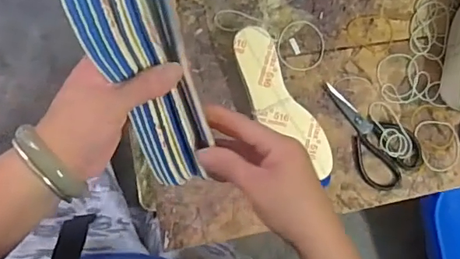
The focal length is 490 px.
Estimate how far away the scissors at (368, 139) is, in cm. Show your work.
Opposite edges: (329, 82), (371, 186)
Physical size across the view: about 16.2 cm
Size in pixels = sqrt((371 - 329)^2 + (186 - 82)^2) = 112 px
Depth = focal length * physical size / size in pixels = 490 * 16.2 / 112 = 70.9 cm
